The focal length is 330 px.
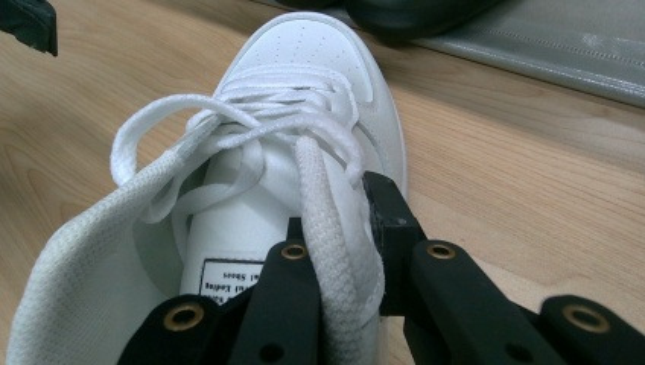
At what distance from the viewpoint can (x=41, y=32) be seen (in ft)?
0.53

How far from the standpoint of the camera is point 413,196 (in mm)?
179

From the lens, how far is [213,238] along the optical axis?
11.0 centimetres

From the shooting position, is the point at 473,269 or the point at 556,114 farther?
the point at 556,114

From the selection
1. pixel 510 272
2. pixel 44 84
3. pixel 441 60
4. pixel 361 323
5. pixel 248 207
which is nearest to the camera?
pixel 361 323

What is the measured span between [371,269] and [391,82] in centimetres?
17.6

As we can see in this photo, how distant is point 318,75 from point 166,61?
0.689 feet

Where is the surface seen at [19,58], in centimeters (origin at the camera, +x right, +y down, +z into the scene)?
(-32.4, -13.2, 35.2)

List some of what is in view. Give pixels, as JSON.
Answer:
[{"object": "lace", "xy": [324, 221]}]

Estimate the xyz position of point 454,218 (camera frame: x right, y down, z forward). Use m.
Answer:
(0.068, 0.018, 0.169)

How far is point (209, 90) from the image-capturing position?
260 mm

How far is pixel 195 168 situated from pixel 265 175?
2.3 centimetres

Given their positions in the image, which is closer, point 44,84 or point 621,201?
point 621,201

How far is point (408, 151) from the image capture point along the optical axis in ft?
0.64

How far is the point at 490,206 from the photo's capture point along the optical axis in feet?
0.55

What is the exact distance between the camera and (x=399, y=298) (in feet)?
0.26

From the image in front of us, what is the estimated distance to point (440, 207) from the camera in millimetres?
173
